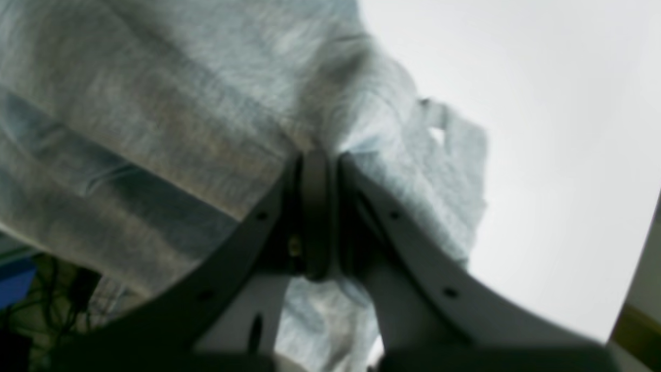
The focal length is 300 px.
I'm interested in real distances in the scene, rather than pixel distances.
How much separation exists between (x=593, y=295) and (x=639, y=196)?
9.1cm

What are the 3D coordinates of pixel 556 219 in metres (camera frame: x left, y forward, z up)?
(-0.170, 0.223, -0.025)

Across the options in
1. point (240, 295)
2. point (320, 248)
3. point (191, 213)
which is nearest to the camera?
point (240, 295)

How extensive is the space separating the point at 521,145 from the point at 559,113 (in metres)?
0.042

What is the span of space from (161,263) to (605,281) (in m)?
0.319

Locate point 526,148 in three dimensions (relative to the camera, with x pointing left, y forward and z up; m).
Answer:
(-0.141, 0.213, 0.027)

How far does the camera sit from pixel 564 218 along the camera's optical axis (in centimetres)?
22.5

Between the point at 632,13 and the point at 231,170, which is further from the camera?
the point at 632,13

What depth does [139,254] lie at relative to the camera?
131 mm

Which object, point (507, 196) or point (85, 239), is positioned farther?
point (507, 196)

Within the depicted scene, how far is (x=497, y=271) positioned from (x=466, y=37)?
16.4 centimetres

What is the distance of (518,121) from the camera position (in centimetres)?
21.1

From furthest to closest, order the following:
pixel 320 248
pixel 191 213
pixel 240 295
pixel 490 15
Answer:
pixel 490 15 → pixel 191 213 → pixel 320 248 → pixel 240 295

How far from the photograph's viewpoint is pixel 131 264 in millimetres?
130

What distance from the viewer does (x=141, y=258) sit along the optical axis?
13.1 centimetres

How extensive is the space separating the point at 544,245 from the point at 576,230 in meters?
0.032

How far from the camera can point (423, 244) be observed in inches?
2.83

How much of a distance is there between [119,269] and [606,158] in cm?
33.3

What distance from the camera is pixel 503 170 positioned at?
20.9 centimetres

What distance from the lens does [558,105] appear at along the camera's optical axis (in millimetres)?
220

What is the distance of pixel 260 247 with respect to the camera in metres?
0.071

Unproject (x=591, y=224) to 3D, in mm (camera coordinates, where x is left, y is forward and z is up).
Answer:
(-205, 231, -30)

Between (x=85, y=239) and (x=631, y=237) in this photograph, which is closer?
(x=85, y=239)
